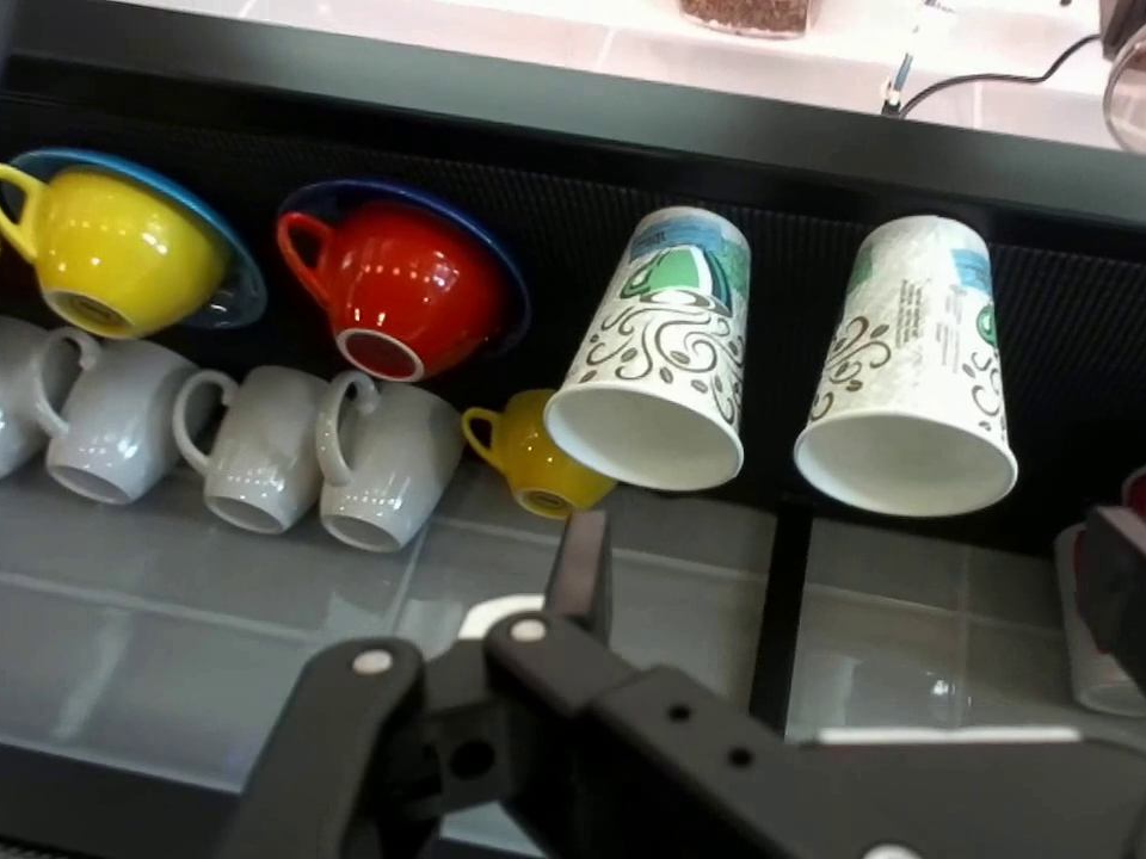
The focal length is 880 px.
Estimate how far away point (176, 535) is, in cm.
65.1
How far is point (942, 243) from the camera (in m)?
0.378
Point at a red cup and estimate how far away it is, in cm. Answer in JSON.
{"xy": [406, 284], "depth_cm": 42.7}
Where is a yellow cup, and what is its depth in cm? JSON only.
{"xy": [124, 254], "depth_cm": 44.4}
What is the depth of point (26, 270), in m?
0.551
